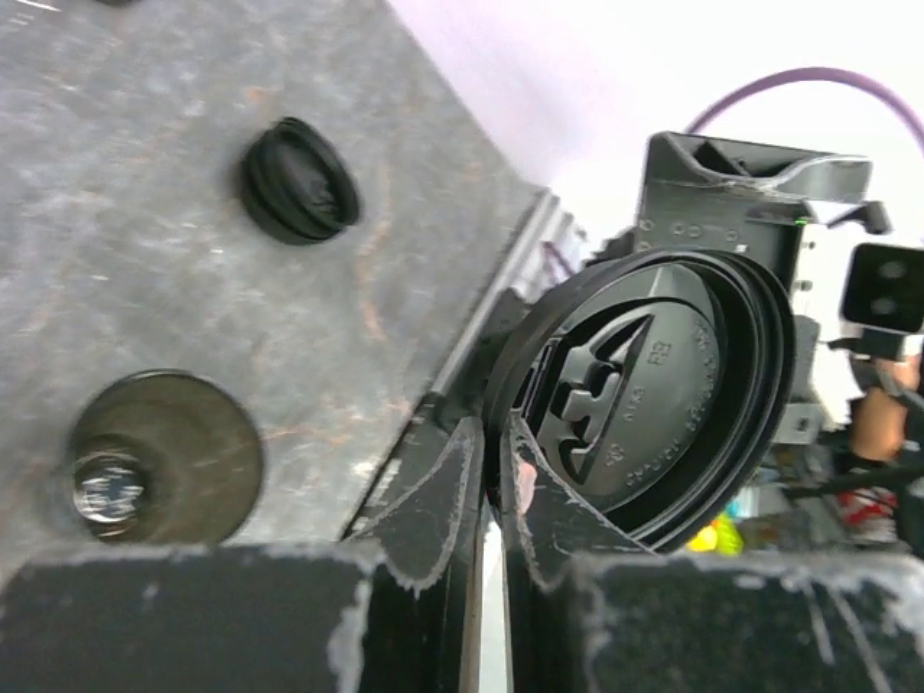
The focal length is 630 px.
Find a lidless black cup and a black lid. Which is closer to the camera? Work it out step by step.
Lidless black cup: at (163, 461), depth ≈ 35.6 cm
Black lid: at (296, 181), depth ≈ 44.7 cm
Compare the depths: 35.6 < 44.7
Answer: lidless black cup
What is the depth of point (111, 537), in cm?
33.4
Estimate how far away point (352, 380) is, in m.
0.489
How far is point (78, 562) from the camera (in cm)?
3.4
